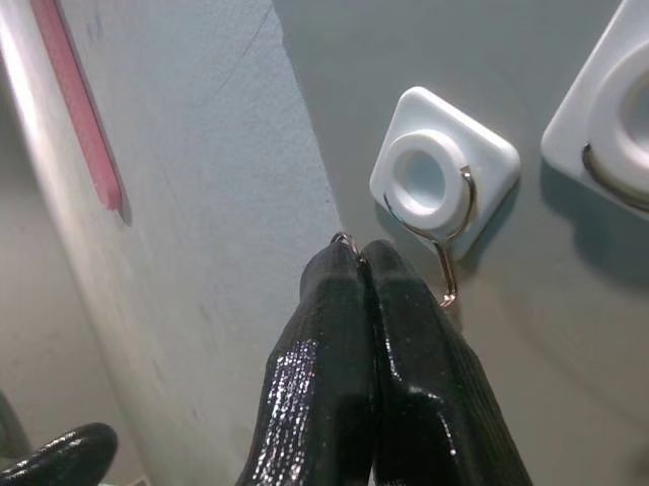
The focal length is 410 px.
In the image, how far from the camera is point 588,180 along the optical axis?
0.091 m

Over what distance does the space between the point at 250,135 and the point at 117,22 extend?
22.5cm

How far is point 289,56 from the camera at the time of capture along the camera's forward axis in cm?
17.4

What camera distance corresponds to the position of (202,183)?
1.004ft

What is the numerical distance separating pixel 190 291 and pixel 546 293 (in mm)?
381

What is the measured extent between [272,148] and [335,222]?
57 mm

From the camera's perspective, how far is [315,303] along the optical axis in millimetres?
70

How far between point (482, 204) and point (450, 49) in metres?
0.044

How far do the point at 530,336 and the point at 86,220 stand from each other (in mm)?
881

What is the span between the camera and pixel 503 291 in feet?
0.400

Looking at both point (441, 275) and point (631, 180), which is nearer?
point (631, 180)

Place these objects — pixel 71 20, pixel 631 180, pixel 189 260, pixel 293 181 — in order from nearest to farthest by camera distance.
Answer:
pixel 631 180, pixel 293 181, pixel 189 260, pixel 71 20

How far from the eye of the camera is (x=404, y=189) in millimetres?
132

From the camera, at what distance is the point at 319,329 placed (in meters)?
0.064

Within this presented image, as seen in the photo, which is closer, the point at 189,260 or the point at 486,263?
the point at 486,263

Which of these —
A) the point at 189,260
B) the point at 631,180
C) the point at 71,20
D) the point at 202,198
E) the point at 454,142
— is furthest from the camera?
the point at 71,20

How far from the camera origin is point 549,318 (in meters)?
0.114

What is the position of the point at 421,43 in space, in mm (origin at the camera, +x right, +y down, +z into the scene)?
(28, -57, 119)

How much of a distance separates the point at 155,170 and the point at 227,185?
15.6cm

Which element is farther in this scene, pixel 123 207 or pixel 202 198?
pixel 123 207

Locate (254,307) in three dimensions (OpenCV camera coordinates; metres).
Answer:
(-0.051, 0.050, 0.297)

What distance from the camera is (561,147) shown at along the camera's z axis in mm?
94

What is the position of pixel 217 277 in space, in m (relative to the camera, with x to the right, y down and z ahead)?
(-0.092, 0.034, 0.352)
